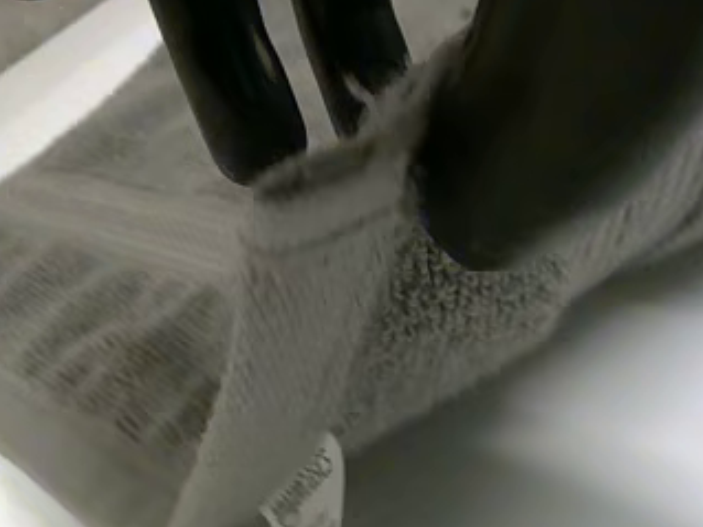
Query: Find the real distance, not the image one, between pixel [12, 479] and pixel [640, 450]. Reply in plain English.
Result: It comes to 15.9 centimetres.
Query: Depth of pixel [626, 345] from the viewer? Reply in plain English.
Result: 18.6 centimetres from the camera.
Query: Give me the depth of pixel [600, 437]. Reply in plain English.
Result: Estimated at 17.1 centimetres.
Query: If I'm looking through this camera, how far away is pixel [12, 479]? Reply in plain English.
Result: 22.8 centimetres.
